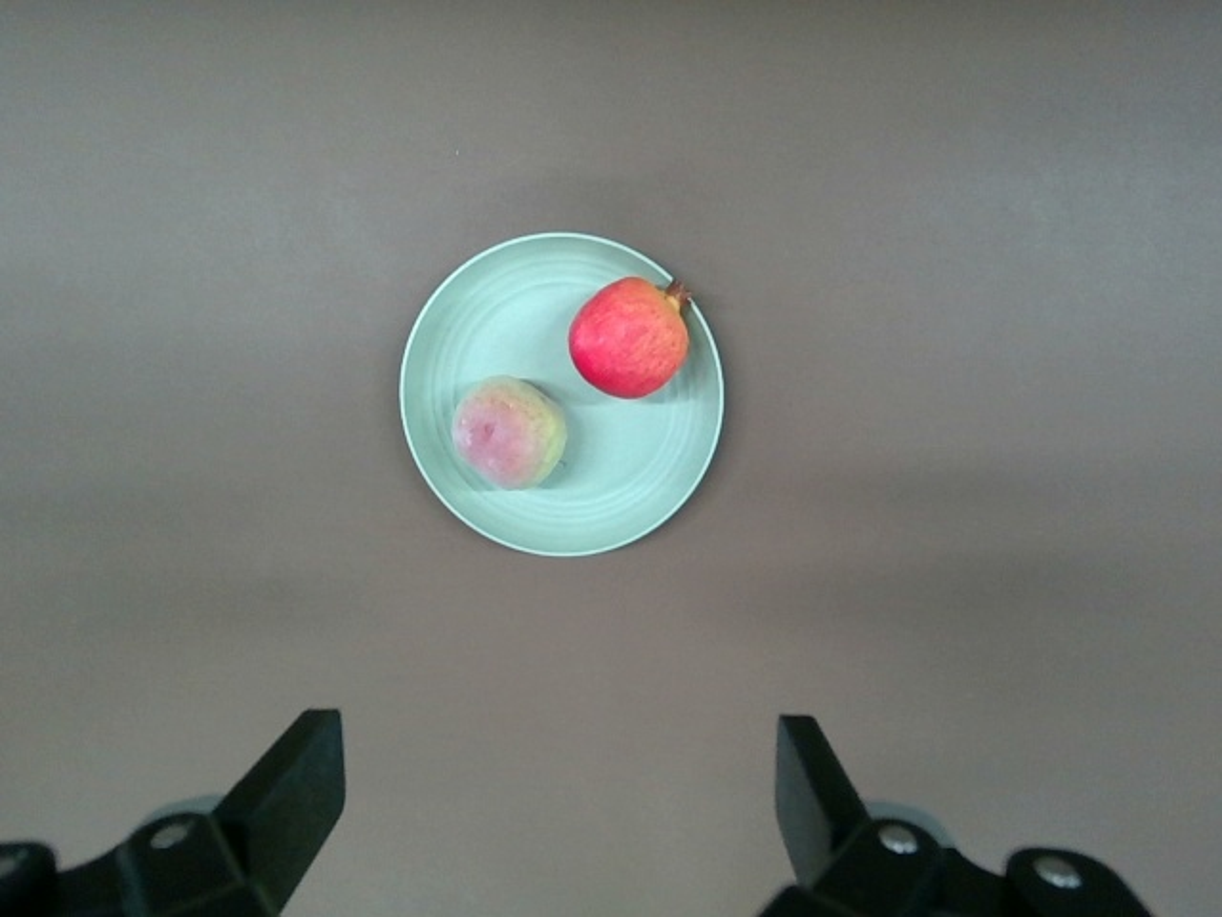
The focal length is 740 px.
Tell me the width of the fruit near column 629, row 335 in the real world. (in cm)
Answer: 7.6 cm.
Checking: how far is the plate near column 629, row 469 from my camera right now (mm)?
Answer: 542 mm.
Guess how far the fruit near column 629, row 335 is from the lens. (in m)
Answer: 0.456 m.
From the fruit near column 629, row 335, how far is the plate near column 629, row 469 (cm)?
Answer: 12.0 cm.
